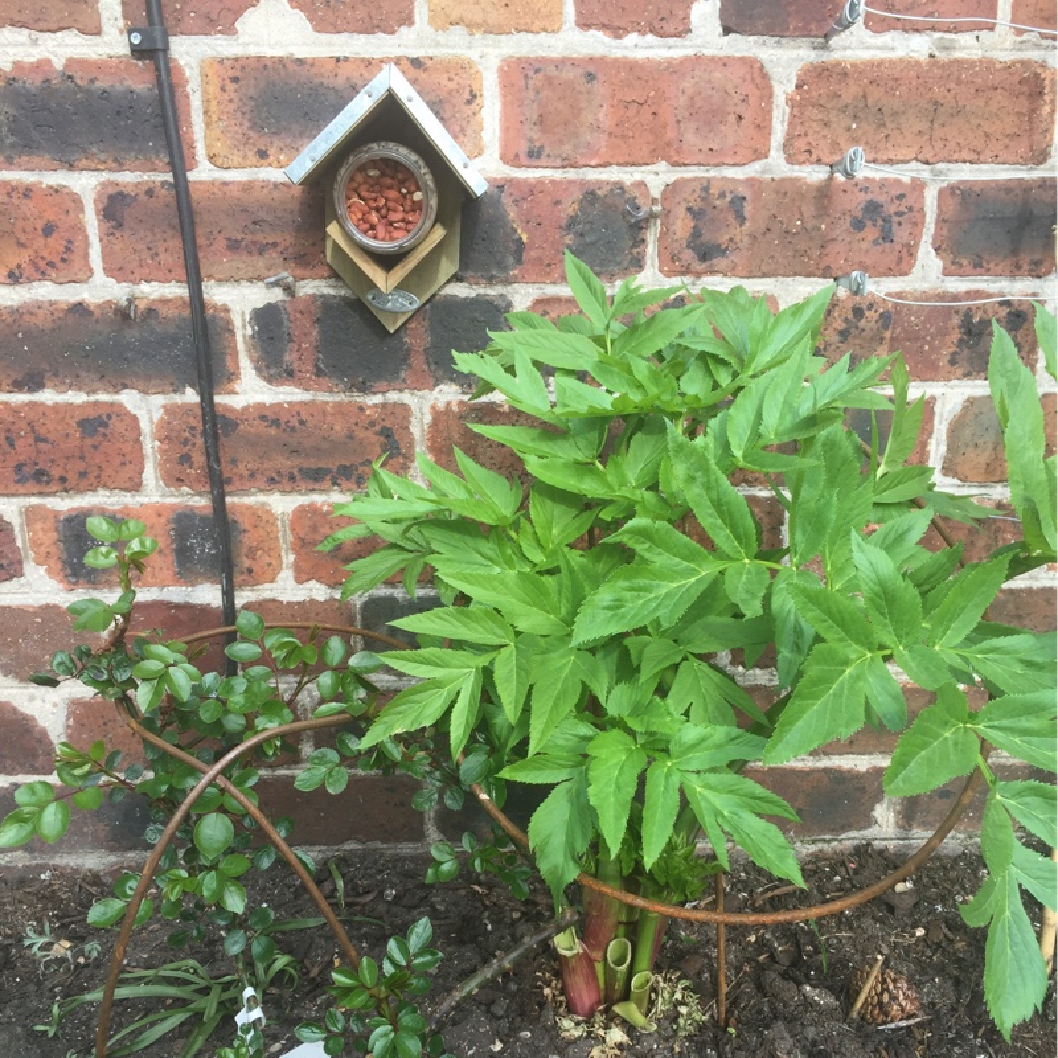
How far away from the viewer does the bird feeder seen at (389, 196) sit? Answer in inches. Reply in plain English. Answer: Roughly 38.6 inches.
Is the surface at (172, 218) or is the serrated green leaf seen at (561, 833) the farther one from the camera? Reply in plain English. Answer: The surface at (172, 218) lies farther out.
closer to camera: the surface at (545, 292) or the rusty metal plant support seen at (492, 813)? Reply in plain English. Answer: The rusty metal plant support seen at (492, 813) is closer.
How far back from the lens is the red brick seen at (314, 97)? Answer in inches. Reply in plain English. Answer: 39.1 inches from the camera.
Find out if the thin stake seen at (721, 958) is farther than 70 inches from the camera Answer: nope
